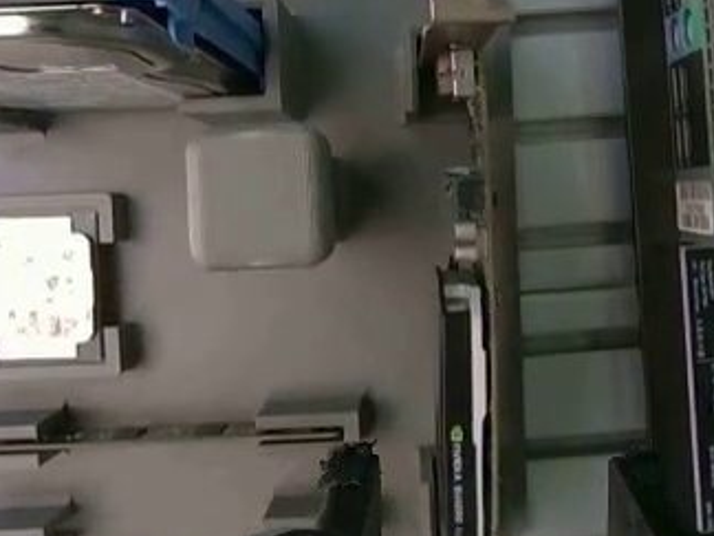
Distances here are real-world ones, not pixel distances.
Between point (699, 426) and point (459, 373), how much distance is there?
0.375 ft

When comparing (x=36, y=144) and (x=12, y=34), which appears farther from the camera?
(x=36, y=144)

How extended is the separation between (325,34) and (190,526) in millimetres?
190

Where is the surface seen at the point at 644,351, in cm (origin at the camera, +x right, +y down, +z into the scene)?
(10.5, 3.1, 31.0)

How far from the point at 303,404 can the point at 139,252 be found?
82 mm

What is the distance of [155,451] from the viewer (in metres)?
0.34

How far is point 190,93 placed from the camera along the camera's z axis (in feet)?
0.91

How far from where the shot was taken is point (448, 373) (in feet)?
0.81

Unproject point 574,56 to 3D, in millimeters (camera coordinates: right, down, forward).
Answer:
(81, -79, 314)

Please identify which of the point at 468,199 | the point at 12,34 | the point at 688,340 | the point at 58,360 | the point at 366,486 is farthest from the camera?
the point at 58,360

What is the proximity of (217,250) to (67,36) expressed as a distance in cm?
5.4

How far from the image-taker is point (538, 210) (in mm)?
321

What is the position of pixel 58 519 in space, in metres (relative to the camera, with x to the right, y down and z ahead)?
(-0.107, 0.091, 0.332)

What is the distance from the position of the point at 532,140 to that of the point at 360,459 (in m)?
0.20

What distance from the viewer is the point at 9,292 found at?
0.32 m

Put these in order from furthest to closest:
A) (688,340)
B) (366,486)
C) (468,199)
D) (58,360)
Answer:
1. (58,360)
2. (688,340)
3. (468,199)
4. (366,486)

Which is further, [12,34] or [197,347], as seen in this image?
[197,347]

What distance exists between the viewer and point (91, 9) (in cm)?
17.5

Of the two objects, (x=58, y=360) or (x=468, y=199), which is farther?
(x=58, y=360)

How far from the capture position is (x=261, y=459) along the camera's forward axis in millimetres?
331

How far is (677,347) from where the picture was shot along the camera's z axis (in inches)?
12.02

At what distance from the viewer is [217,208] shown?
184mm

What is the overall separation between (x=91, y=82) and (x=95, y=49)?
0.05 meters
